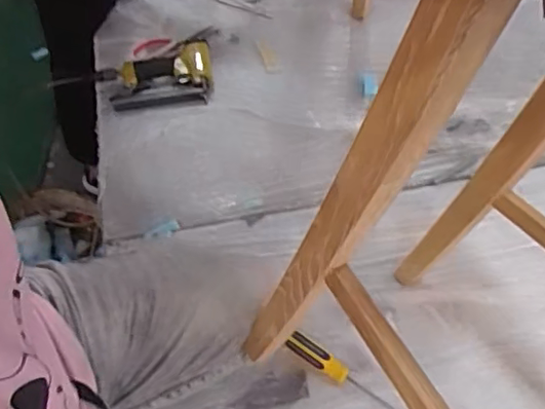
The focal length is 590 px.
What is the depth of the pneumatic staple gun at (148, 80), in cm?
112.2
